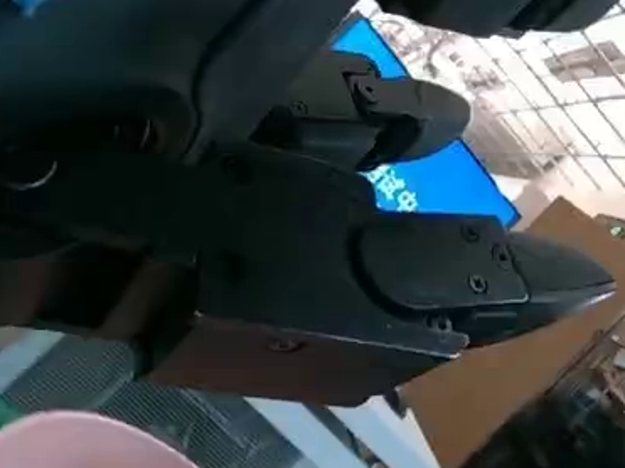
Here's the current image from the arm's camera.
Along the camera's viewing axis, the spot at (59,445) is 263 mm out.
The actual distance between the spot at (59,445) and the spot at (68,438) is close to 4 mm.
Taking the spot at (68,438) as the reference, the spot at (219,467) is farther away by 1025 mm.
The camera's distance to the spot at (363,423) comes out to 1034 mm.
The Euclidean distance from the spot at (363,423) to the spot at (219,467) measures 388 mm.
